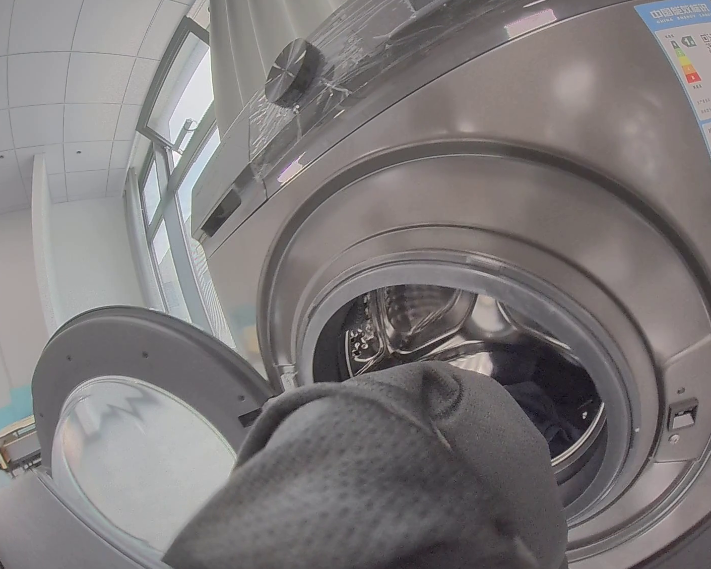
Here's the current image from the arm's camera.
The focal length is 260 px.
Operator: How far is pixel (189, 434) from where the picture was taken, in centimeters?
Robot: Somewhere near 27.0 cm.
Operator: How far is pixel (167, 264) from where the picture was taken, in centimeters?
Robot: Somewhere near 263.7 cm.
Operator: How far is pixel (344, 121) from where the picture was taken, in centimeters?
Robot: Somewhere near 16.5 cm.
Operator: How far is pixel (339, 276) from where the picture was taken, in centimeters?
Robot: Somewhere near 21.6 cm.
